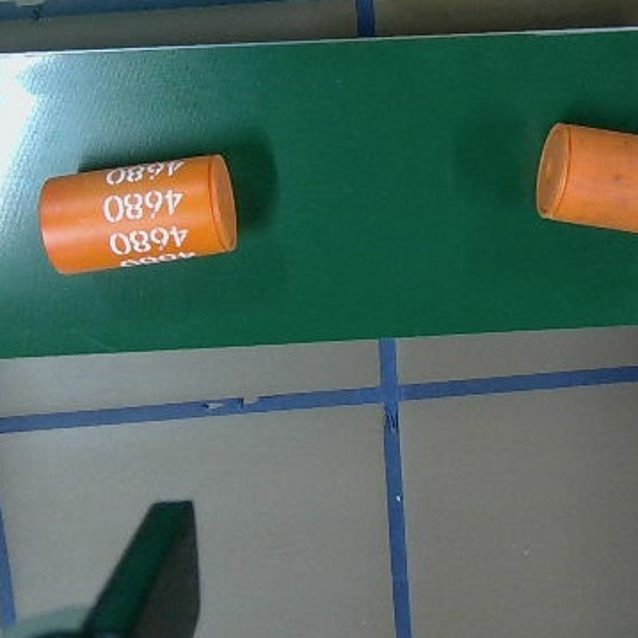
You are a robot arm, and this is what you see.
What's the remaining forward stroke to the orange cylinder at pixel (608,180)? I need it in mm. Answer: 230 millimetres
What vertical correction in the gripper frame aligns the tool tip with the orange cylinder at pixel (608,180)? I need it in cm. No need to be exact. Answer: Up by 5 centimetres
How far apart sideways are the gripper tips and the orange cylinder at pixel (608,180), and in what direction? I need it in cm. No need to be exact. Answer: Right by 9 centimetres
